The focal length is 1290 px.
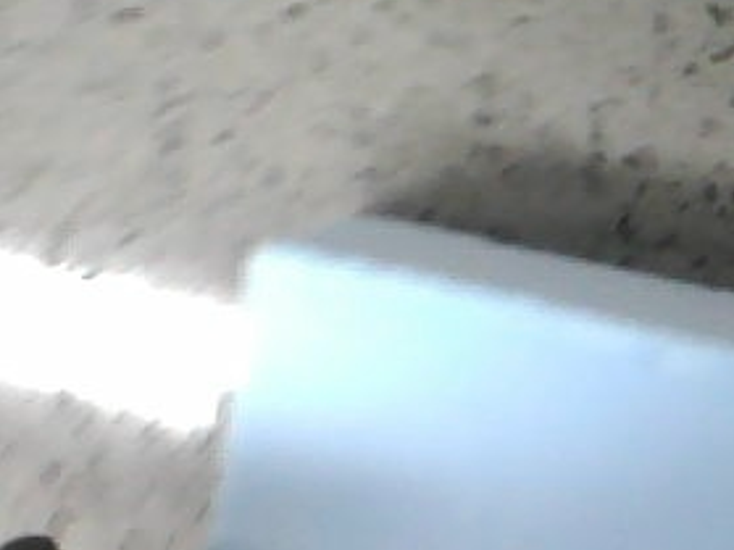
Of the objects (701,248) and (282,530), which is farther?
(701,248)

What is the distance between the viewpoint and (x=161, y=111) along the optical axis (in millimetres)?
175

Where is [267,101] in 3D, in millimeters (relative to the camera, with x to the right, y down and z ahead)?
(-13, -23, 173)

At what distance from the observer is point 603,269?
0.526 ft

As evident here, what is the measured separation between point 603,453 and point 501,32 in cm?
7.3

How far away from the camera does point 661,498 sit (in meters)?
0.111

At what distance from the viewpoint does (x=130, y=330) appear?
7.02 inches

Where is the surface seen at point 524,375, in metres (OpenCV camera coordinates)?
(0.014, 0.009, 0.112)

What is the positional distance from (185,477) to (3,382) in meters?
0.028

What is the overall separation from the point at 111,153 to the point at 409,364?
3.05 inches

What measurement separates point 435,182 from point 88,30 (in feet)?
0.165

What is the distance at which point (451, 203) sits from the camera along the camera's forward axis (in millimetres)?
170

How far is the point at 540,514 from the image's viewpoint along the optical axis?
4.45 inches

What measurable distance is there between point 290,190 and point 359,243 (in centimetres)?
4.4

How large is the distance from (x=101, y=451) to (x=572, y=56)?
0.083 meters

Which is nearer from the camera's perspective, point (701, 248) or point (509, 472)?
point (509, 472)

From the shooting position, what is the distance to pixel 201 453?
17.9 cm

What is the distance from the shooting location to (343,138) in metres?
0.172

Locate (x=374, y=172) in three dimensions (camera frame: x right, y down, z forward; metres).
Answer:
(0.001, -0.014, 0.171)

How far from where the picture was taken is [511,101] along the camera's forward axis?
168mm
